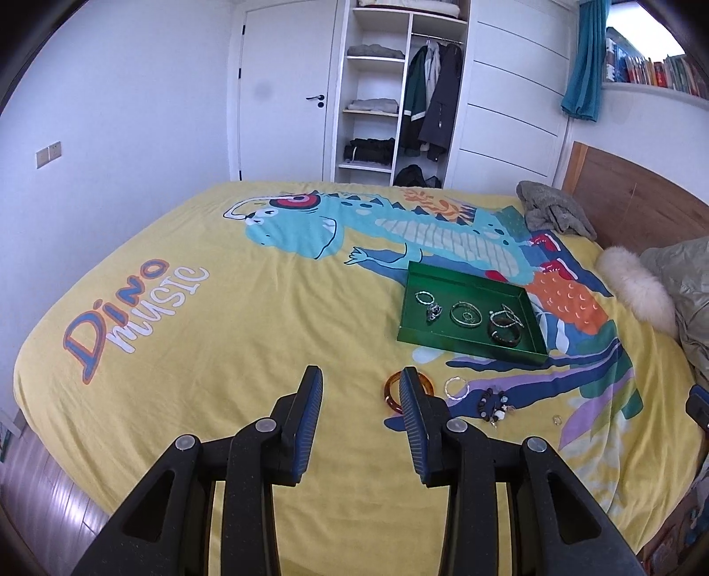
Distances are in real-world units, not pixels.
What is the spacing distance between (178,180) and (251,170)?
765mm

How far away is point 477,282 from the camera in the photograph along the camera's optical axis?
0.601 metres

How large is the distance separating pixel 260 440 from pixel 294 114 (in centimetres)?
240.6

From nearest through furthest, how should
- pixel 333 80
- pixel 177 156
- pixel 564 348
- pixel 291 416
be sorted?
pixel 291 416 < pixel 564 348 < pixel 177 156 < pixel 333 80

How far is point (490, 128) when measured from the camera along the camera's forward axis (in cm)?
123.7

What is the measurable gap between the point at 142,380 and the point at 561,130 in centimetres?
214.5

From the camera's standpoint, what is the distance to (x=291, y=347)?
0.436 m

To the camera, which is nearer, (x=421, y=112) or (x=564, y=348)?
(x=564, y=348)

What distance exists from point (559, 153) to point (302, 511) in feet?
6.635

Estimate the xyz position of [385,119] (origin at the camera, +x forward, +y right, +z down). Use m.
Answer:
(1.713, 0.184, -1.369)

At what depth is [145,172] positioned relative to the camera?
1.219 m

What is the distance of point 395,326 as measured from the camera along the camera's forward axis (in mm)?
494

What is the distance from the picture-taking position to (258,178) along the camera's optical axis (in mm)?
2213

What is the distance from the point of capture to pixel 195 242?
68.0cm

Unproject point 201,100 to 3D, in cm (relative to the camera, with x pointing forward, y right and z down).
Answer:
(143.7, -126.2, -159.8)

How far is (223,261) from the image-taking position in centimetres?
60.7

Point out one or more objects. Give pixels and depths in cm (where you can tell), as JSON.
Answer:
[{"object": "amber bangle", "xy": [387, 390]}, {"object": "grey crumpled cloth", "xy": [554, 213], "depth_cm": 77.6}, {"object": "small ring", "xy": [557, 422]}, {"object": "dark beaded bracelet", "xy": [494, 402]}, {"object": "silver bracelet", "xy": [457, 389]}, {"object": "white fluffy cushion", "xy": [634, 288]}]

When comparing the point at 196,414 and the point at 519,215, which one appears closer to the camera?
the point at 196,414
